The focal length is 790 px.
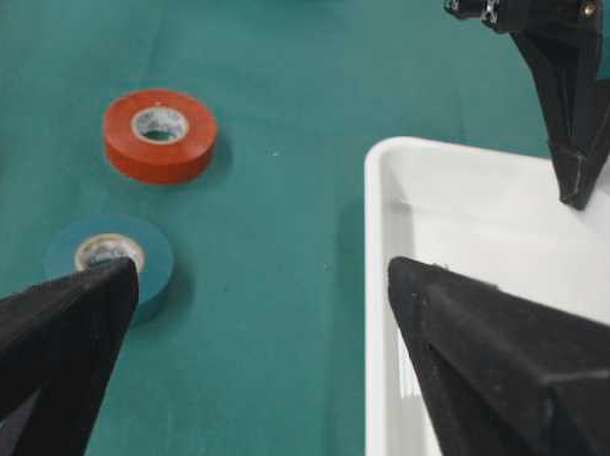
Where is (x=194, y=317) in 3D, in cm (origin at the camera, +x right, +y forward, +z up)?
(-6.0, 42.9, -4.9)

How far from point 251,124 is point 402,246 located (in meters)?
0.139

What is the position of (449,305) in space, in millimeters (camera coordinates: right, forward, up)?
(22, 120, -12)

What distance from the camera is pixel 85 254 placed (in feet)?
1.415

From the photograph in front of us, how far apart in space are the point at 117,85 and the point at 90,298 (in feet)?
1.468

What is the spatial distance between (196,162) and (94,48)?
14.6 cm

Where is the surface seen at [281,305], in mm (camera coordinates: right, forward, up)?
(-13, 445, -44)

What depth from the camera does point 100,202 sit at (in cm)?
47.4

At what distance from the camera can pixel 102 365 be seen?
13.4 cm

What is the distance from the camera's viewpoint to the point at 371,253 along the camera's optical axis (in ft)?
1.405

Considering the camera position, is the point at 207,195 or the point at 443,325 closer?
the point at 443,325

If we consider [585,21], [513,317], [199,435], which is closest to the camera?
[513,317]

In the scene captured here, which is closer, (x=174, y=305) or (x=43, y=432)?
(x=43, y=432)

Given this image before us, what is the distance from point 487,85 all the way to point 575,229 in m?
0.153

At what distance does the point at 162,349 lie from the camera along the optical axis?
1.354ft

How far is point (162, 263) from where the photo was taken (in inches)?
16.96

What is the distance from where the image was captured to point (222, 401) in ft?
1.304

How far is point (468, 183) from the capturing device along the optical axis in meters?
0.512

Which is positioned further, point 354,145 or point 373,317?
point 354,145

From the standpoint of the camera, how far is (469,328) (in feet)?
0.365

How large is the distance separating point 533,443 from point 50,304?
0.070m

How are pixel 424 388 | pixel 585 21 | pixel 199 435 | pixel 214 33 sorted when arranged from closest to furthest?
1. pixel 424 388
2. pixel 585 21
3. pixel 199 435
4. pixel 214 33

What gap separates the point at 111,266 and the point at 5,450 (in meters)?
0.036
